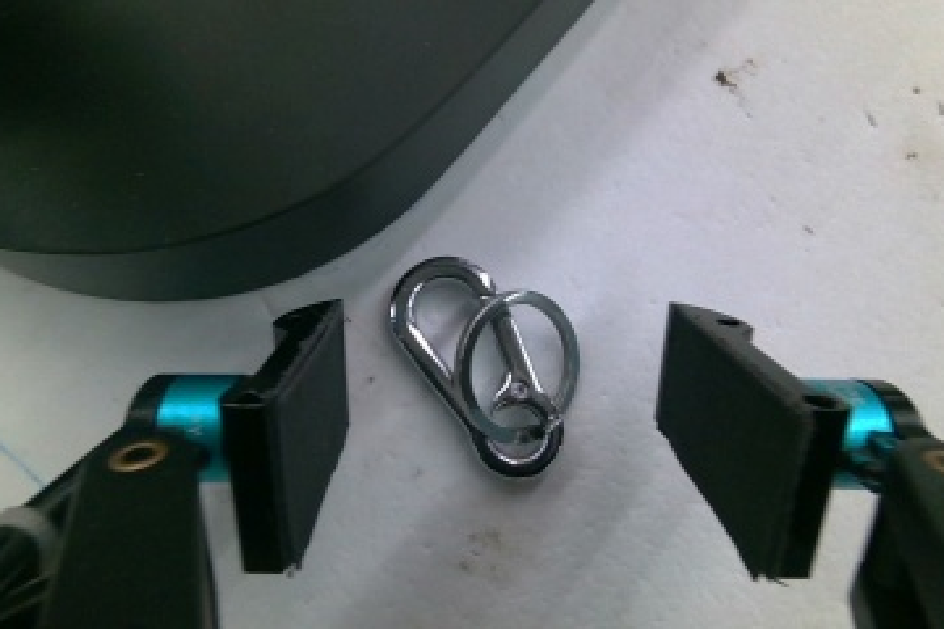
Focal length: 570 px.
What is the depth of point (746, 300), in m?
0.129
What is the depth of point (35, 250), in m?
0.091
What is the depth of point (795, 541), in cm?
6.6
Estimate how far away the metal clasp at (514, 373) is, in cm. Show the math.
Real size ≈ 4.5 cm
Opposite edges: (433, 260), (561, 439)
Size in the image = √((561 − 433)² + (439 − 260)²) = 220 px
Depth = focal length × real size ÷ size in the image = 570 × 4.5 ÷ 220 = 11.7 cm
